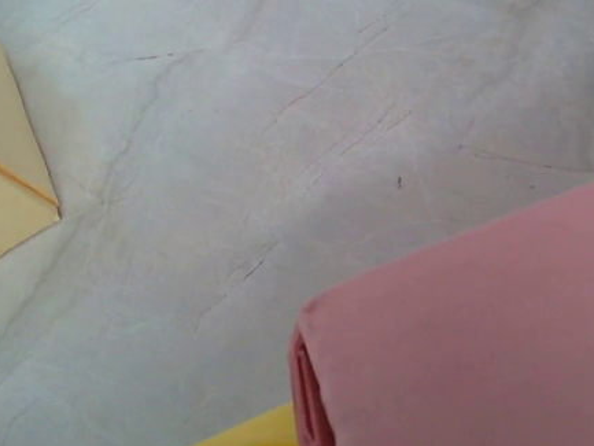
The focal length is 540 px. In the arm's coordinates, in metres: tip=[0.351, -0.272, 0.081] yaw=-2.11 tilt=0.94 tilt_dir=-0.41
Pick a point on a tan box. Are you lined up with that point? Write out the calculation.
Tan box: pixel (0, 194)
Going straight down, the gripper lands at: (422, 440)
Gap right in the image ≈ -0.139 m
Gap up in the image ≈ 0.079 m
Image right, in the arm's axes = (cos(yaw), sin(yaw)) = (cos(-2.11), sin(-2.11)) = (-0.513, -0.858)
Image up, in the arm's axes = (-sin(yaw), cos(yaw)) = (0.858, -0.513)
Move = gap right × image right + gap up × image up = -0.139 × (-0.513, -0.858) + 0.079 × (0.858, -0.513) = (0.139, 0.079) m
Target = tip + move = (0.351, -0.272) + (0.139, 0.079) = (0.490, -0.193) m
Distance to move = √(0.139² + 0.079²) = 0.160 m
Lined up (within 0.02 m)? 0.160 ≥ 0.02, so no
